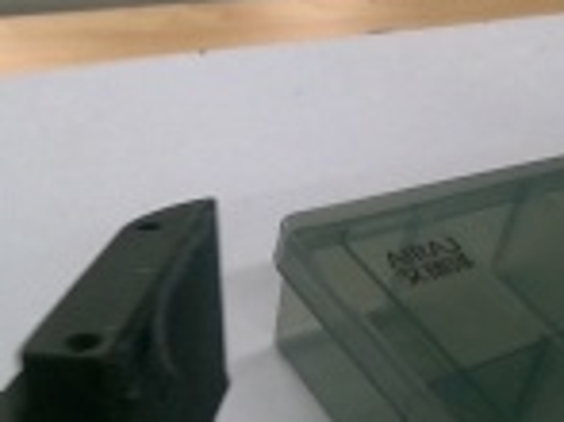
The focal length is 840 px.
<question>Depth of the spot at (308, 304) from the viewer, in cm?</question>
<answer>23.0 cm</answer>
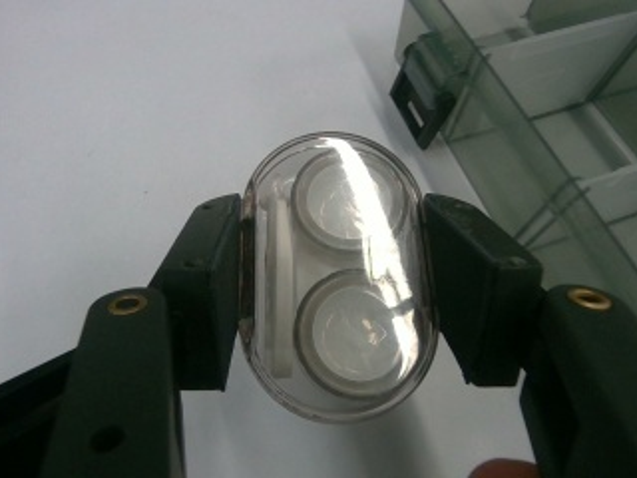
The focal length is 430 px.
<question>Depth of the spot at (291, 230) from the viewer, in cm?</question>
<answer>8.8 cm</answer>
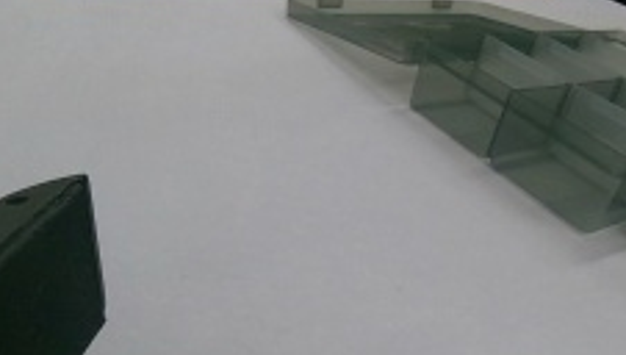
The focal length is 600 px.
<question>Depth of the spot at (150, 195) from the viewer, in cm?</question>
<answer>23.1 cm</answer>
